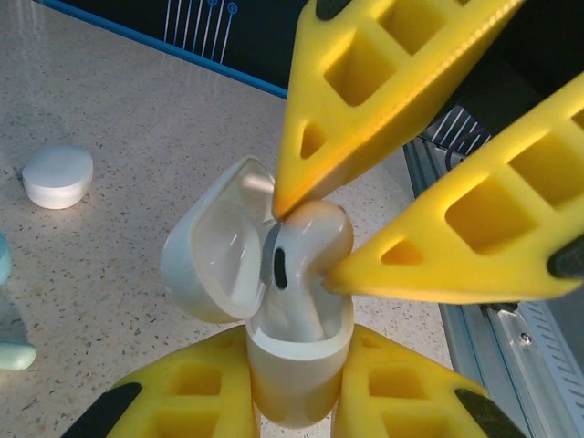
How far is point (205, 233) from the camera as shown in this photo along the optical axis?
6.6cm

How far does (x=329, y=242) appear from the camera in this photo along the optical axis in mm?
65

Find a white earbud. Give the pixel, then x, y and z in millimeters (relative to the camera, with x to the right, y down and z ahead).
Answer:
(306,251), at (3, 6, 64)

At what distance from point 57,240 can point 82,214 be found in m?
0.031

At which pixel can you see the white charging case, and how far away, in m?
[294, 360], 0.061 m

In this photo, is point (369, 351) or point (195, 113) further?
point (195, 113)

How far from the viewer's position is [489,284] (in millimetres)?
54

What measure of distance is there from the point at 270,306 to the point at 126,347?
18.0 cm

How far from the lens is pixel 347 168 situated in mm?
70

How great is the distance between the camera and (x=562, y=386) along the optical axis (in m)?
0.299

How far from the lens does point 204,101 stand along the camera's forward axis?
499 mm

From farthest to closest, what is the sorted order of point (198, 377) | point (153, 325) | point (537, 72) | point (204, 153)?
point (204, 153), point (153, 325), point (537, 72), point (198, 377)

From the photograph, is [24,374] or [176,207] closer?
[24,374]

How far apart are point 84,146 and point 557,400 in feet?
1.540

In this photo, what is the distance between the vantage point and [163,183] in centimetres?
33.3

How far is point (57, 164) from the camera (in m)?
0.269

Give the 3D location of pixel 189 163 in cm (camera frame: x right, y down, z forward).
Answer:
(-10.7, -5.7, 37.1)

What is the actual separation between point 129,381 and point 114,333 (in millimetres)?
174

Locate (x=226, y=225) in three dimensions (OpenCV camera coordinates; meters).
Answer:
(-0.014, 0.002, 0.075)
